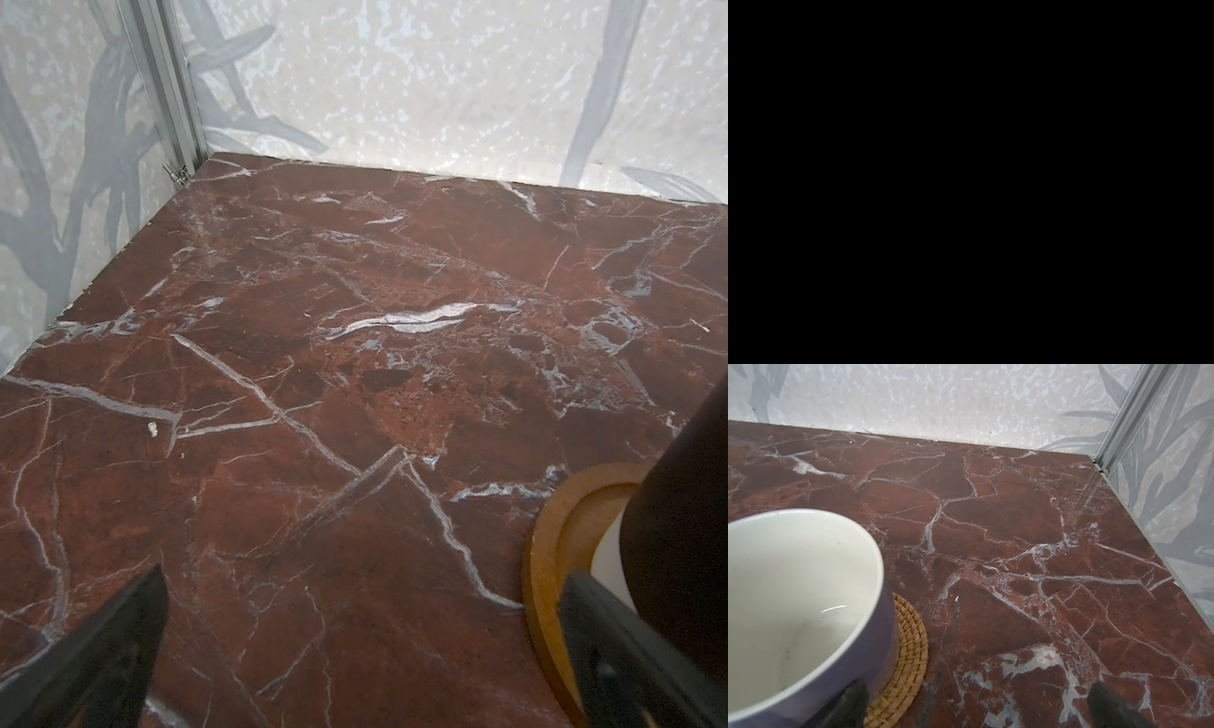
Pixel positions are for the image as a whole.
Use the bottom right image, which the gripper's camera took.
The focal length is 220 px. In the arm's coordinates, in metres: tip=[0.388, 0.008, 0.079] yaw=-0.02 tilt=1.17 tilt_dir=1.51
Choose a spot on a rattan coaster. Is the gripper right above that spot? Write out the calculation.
Rattan coaster: at (905, 656)
Spot straight below the gripper: (960, 719)
Gap right in the image ≈ -0.042 m
Gap up in the image ≈ 0.035 m
Image right, in the arm's axes = (cos(yaw), sin(yaw)) = (cos(-0.02), sin(-0.02)) = (1.000, -0.020)
Image up, in the arm's axes = (-sin(yaw), cos(yaw)) = (0.020, 1.000)
Move = gap right * image right + gap up * image up = -0.042 * (1.000, -0.020) + 0.035 * (0.020, 1.000) = (-0.041, 0.036) m
New position = tip + move = (0.388, 0.008) + (-0.041, 0.036) = (0.347, 0.044) m
Length of the move = sqrt((-0.041)^2 + 0.036^2) = 0.055 m
Lined up (within 0.02 m)? 0.055 >= 0.02, so no
